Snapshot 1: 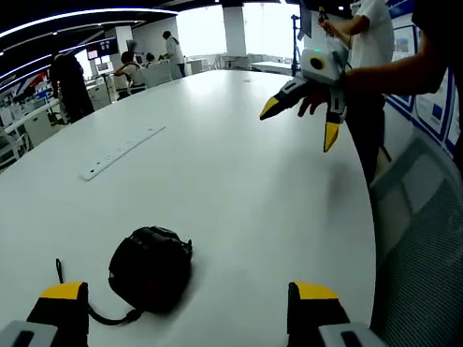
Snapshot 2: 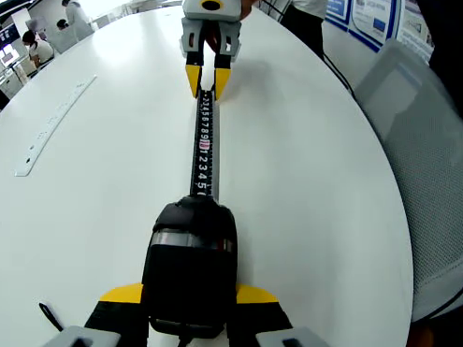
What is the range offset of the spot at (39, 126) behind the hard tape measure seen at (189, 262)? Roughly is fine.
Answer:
7 inches
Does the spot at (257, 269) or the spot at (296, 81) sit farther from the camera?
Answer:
the spot at (296, 81)
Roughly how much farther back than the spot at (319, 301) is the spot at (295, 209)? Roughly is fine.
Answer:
2 inches
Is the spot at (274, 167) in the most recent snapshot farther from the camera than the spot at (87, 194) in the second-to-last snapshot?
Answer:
nope
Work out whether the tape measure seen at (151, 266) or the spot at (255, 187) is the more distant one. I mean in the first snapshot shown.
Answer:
the spot at (255, 187)
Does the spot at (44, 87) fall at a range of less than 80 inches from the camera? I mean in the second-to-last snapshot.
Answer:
nope
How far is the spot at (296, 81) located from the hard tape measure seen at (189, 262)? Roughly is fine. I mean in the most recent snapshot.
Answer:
15 inches
